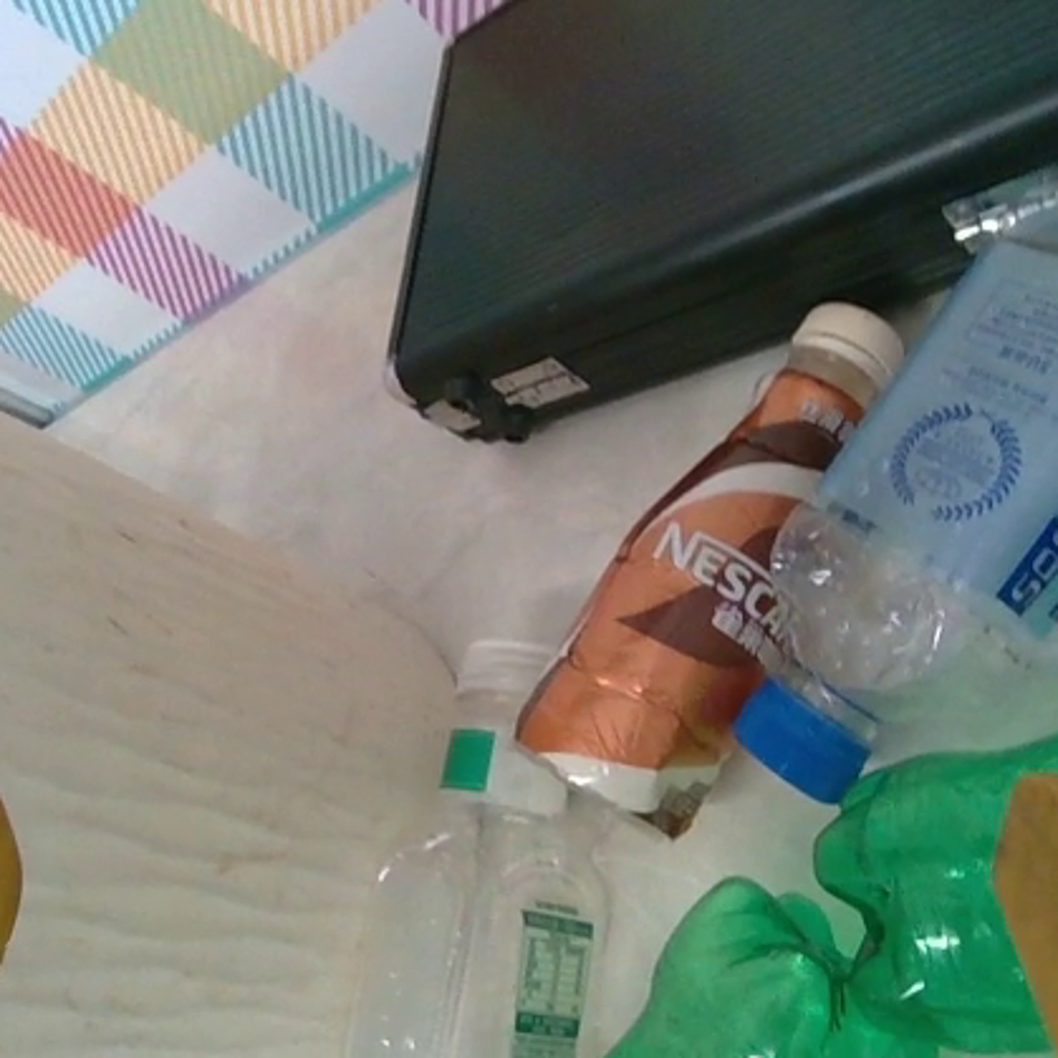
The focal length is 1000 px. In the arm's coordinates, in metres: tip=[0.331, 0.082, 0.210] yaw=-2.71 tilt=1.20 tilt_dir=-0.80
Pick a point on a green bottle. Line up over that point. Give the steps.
Green bottle: at (955, 915)
Going straight down, the gripper lands at: (1013, 988)
Gap right in the image: about -0.006 m
Gap up in the image: about 0.013 m
Image right, in the arm's axes = (cos(yaw), sin(yaw)) = (cos(-2.71), sin(-2.71)) = (-0.908, -0.418)
Image up, in the arm's axes = (-sin(yaw), cos(yaw)) = (0.418, -0.908)
Move = gap right * image right + gap up * image up = -0.006 * (-0.908, -0.418) + 0.013 * (0.418, -0.908) = (0.011, -0.009) m
New position = tip + move = (0.331, 0.082) + (0.011, -0.009) = (0.342, 0.073) m
Distance to move = sqrt(0.011^2 + (-0.009)^2) = 0.014 m
Lined up to begin with (within 0.02 m)? 0.014 < 0.02, so yes
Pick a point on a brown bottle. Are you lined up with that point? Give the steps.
Brown bottle: at (690, 612)
Going straight down, the gripper lands at: (1013, 988)
Gap right in the image: about -0.055 m
Gap up in the image: about 0.095 m
Image right, in the arm's axes = (cos(yaw), sin(yaw)) = (cos(-2.71), sin(-2.71)) = (-0.908, -0.418)
Image up, in the arm's axes = (-sin(yaw), cos(yaw)) = (0.418, -0.908)
Move = gap right * image right + gap up * image up = -0.055 * (-0.908, -0.418) + 0.095 * (0.418, -0.908) = (0.090, -0.063) m
New position = tip + move = (0.331, 0.082) + (0.090, -0.063) = (0.421, 0.019) m
Distance to move = sqrt(0.090^2 + (-0.063)^2) = 0.110 m
Lined up (within 0.02 m)? 0.110 >= 0.02, so no
